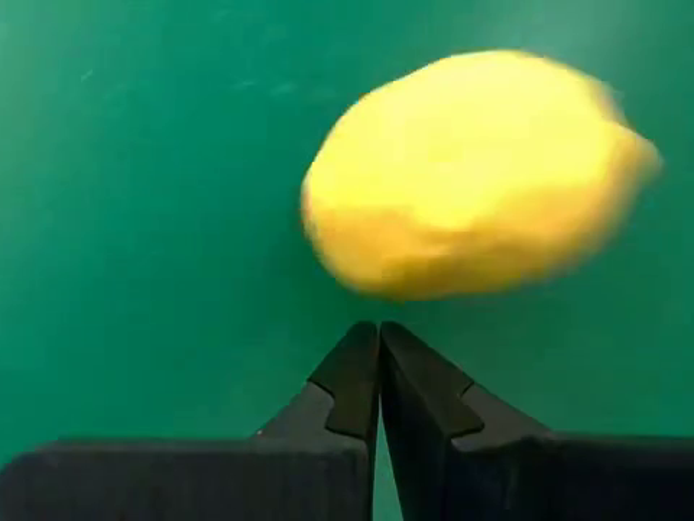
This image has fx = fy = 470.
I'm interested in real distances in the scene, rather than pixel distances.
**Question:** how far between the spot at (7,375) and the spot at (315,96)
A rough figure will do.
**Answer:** Around 12 cm

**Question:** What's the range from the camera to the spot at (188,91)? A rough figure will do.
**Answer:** Around 13 cm

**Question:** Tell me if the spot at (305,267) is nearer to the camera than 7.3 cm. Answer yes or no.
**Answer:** No

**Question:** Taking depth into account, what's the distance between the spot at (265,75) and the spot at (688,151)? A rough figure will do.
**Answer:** Around 12 cm

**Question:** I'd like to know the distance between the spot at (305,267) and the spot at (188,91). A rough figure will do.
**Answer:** Around 6 cm

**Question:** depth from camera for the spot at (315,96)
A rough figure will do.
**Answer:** Around 13 cm

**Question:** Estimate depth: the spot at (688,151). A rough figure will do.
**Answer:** Around 13 cm

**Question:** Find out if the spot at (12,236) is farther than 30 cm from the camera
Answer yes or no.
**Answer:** No

